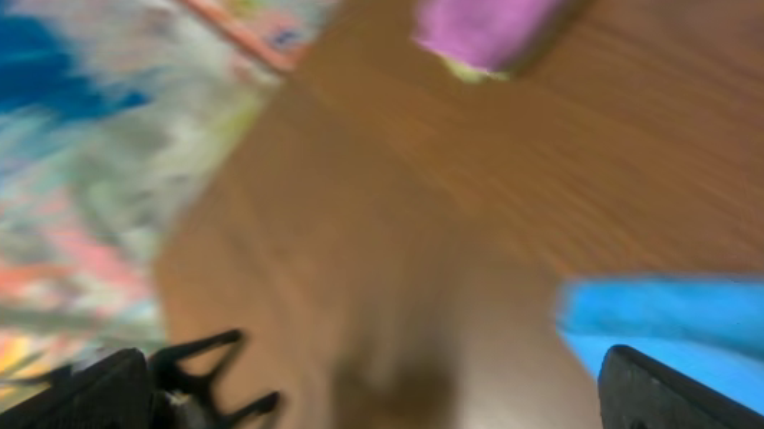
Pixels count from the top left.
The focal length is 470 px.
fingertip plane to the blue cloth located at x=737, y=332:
16.3 cm
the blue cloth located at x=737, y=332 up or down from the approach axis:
Down
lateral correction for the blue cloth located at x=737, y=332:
Right
